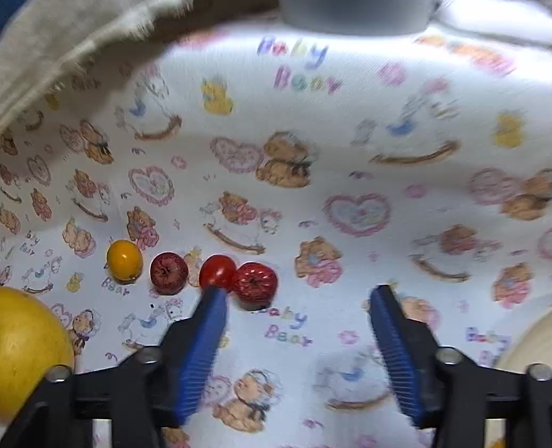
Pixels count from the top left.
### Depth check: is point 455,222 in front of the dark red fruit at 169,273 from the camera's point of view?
Yes

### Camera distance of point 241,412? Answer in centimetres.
15.8 centimetres

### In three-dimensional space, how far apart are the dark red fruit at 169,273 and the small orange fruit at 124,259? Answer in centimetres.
3.7 centimetres

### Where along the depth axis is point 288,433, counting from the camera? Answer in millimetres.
148 millimetres

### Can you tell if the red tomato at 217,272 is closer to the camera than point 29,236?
Yes

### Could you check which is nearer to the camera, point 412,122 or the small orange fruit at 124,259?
Point 412,122

